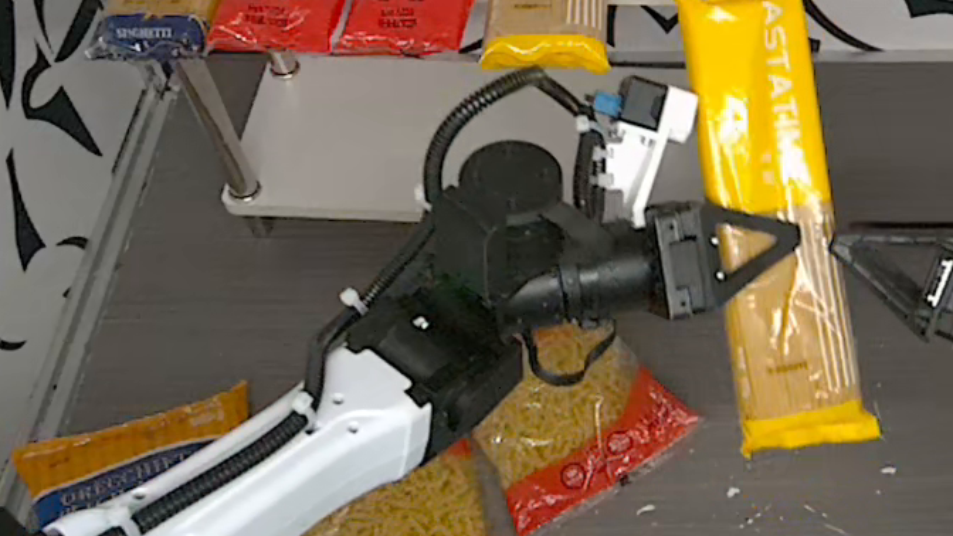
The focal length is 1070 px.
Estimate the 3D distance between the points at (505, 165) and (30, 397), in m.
0.70
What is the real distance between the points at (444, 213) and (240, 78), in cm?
65.3
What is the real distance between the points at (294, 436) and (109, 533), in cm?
9.0
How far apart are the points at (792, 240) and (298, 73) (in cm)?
66.3
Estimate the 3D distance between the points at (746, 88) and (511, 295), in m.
0.20
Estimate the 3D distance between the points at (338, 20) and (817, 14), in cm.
65.0
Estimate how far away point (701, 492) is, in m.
0.91
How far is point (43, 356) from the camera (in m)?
1.05
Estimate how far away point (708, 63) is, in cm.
68.1
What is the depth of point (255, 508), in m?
0.48
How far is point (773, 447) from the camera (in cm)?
68.2
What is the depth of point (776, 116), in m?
0.68
